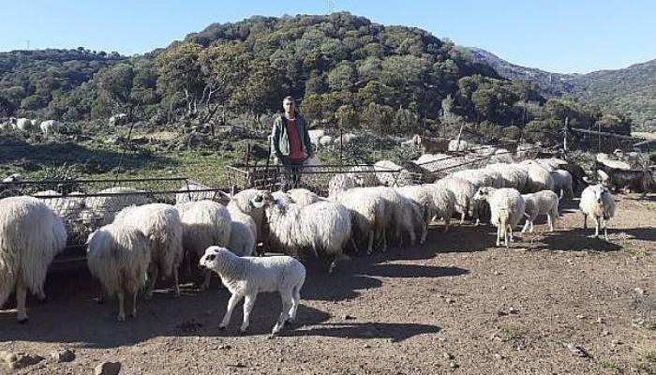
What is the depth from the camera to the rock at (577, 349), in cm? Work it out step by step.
Edges: (562, 344), (588, 355)
Actual span across the view: about 30.9 cm
Span in pixels = sqrt((588 - 562)^2 + (355 - 344)^2) = 28 px
Focal length: about 520 px
Depth = focal length * actual span / span in pixels = 520 * 30.9 / 28 = 573.9 cm
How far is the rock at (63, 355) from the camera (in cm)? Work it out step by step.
Edges: (51, 356), (75, 354)
Actual span across the view: about 24.7 cm
Span in pixels = sqrt((75 - 51)^2 + (356 - 354)^2) = 24 px
Depth = focal length * actual span / span in pixels = 520 * 24.7 / 24 = 535.2 cm
